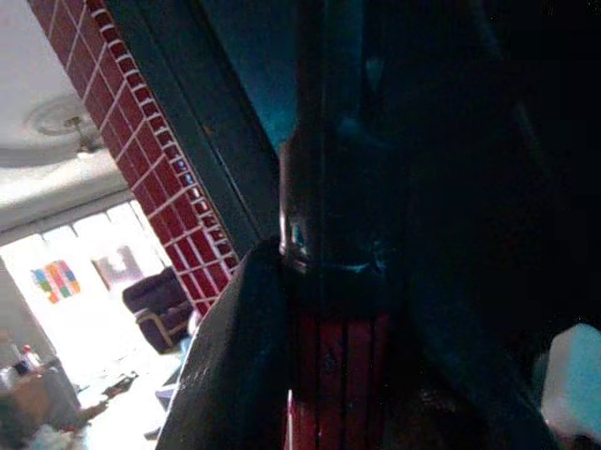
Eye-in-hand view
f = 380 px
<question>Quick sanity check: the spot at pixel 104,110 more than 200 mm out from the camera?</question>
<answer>yes</answer>
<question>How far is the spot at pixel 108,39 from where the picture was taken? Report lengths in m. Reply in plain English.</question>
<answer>From where the picture was taken, the spot at pixel 108,39 is about 0.480 m away.</answer>
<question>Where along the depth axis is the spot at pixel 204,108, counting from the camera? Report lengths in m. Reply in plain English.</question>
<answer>Measured from the camera, the spot at pixel 204,108 is 0.469 m away.</answer>
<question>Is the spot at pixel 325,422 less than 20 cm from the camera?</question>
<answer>yes</answer>
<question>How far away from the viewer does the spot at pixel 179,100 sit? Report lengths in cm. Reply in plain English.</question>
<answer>The spot at pixel 179,100 lies at roughly 47.0 cm from the camera.</answer>
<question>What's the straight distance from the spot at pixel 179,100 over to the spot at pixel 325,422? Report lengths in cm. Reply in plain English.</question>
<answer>As the crow flies, the spot at pixel 179,100 to the spot at pixel 325,422 is 46.6 cm.</answer>
